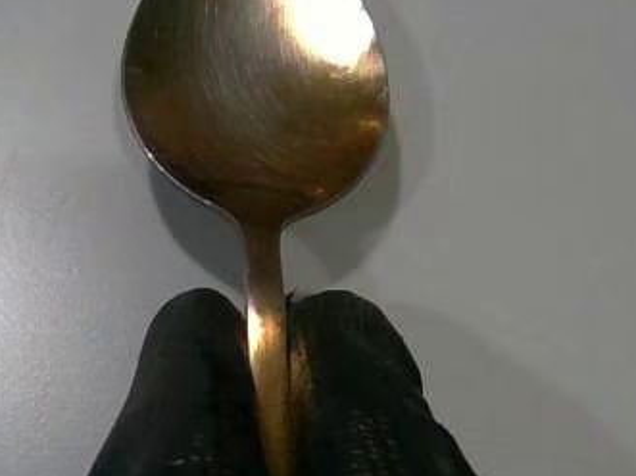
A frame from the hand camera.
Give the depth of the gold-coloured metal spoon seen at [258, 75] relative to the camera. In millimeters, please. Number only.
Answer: 109
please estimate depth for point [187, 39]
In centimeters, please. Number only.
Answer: 10.8
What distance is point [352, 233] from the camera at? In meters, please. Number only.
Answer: 0.122
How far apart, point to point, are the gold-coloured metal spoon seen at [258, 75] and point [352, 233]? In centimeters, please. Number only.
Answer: 2.9
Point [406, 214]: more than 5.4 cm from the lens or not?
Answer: yep
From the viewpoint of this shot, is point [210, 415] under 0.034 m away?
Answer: nope
